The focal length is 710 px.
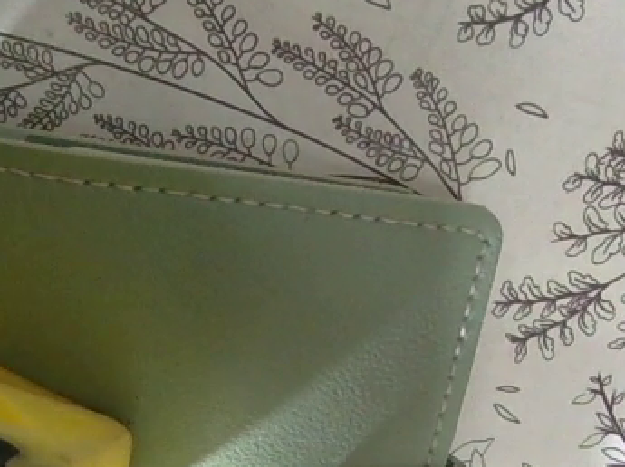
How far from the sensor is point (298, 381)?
9.2cm

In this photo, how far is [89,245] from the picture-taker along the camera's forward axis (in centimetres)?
8.5

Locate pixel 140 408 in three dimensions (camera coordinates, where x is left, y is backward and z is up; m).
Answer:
(0.022, -0.090, -0.023)

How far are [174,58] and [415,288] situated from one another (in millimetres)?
46

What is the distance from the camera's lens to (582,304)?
114 millimetres

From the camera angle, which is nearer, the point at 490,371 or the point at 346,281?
the point at 346,281

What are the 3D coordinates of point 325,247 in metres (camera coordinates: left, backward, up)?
(-0.002, -0.091, -0.002)

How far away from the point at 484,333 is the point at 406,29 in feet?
0.157

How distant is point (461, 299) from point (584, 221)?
27 mm

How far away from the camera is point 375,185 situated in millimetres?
106

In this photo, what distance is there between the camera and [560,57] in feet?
0.345

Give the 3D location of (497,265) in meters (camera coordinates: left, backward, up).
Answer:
(-0.029, -0.111, -0.005)

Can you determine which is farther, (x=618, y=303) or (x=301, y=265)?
(x=618, y=303)

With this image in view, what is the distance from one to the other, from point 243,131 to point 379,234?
2.6 cm

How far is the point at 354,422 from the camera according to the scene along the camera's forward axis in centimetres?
9.6

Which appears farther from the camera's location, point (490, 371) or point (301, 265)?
point (490, 371)

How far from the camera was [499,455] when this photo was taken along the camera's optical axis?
0.118 metres

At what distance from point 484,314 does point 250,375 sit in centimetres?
4.2

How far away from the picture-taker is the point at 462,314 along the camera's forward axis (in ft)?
0.325

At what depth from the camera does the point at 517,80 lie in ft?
0.346
